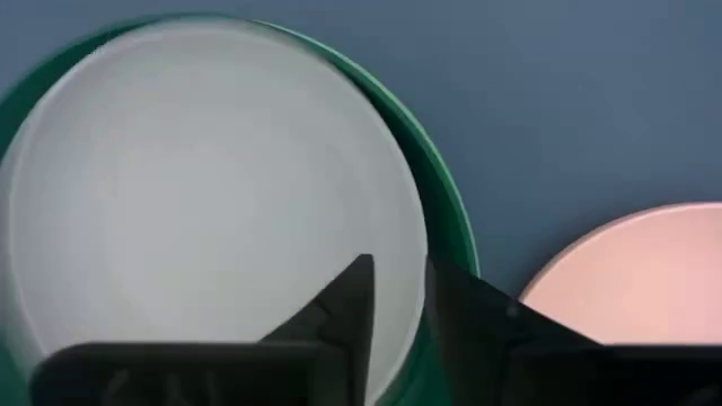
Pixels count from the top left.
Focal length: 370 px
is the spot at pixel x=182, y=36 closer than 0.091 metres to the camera no
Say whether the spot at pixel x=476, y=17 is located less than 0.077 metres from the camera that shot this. no
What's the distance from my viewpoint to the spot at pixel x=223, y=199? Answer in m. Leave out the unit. 0.185
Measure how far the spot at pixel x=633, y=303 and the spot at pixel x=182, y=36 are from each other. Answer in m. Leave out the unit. 0.255
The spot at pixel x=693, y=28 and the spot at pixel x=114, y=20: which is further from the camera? spot at pixel x=114, y=20
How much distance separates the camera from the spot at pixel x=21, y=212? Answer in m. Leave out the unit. 0.183
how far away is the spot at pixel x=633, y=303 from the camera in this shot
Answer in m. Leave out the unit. 0.184
